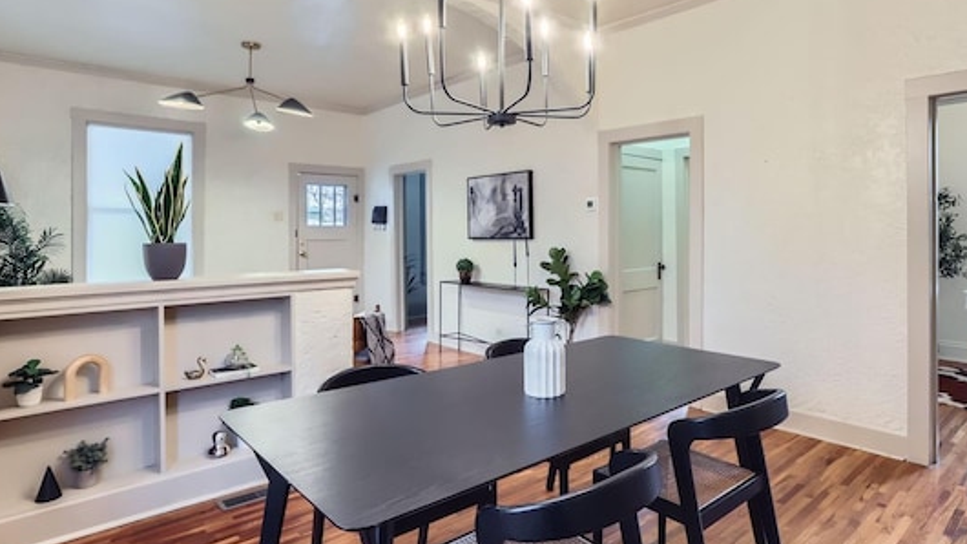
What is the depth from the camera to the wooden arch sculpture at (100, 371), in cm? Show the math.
Edge pixels: (63, 378), (111, 378)
Real size across the view ≈ 20.0 cm
Apparent size = 111 − 63 = 48 px
Focal length ≈ 560 px
Depth = focal length × real size / apparent size = 560 × 20.0 / 48 = 233.3 cm
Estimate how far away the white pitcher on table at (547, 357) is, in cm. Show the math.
Edge pixels: (545, 315), (545, 399)
Real size across the view ≈ 26.0 cm
Apparent size = 399 − 315 = 84 px
Depth = focal length × real size / apparent size = 560 × 26.0 / 84 = 173.3 cm
